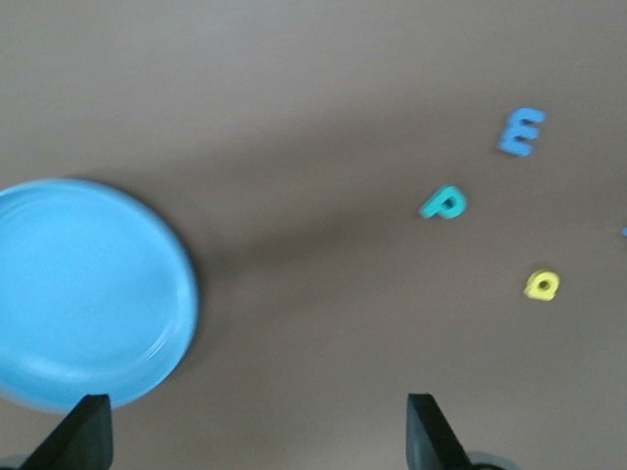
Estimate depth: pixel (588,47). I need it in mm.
396 millimetres.
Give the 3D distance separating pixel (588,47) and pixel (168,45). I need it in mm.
326 millimetres.
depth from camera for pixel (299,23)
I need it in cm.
36.7 centimetres.
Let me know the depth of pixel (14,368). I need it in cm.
40.9 centimetres.
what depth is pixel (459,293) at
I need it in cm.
44.9 centimetres.
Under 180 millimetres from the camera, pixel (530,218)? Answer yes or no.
No.
